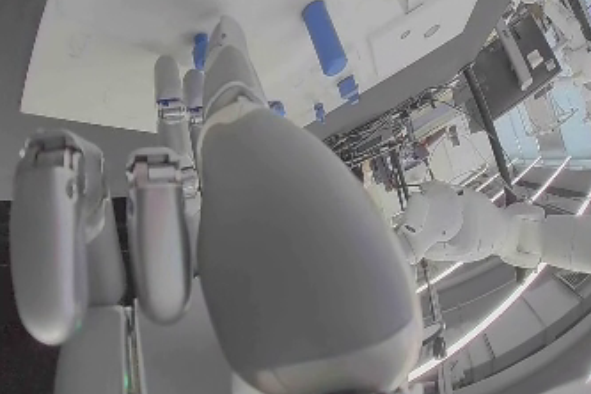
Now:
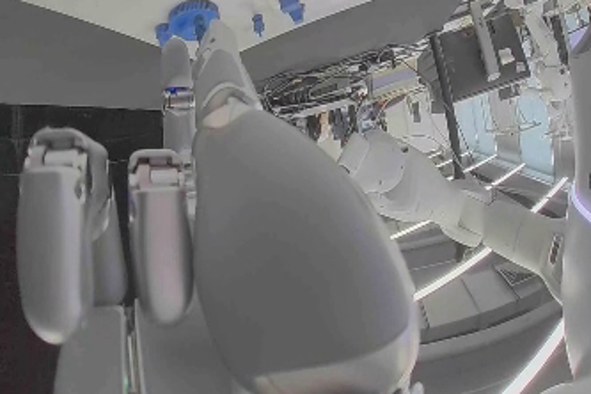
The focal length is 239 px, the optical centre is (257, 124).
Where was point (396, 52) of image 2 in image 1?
[434, 92]
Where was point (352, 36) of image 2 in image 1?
[395, 93]
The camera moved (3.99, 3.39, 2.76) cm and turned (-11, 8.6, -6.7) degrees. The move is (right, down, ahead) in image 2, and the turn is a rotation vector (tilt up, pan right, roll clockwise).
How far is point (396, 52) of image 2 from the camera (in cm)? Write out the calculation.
In image 1: (434, 92)
Lens distortion: too large to triangulate
Estimated depth ≈ 63.1 cm
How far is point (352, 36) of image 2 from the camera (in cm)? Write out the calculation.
In image 1: (395, 93)
Lens distortion: too large to triangulate
Estimated depth ≈ 47.4 cm
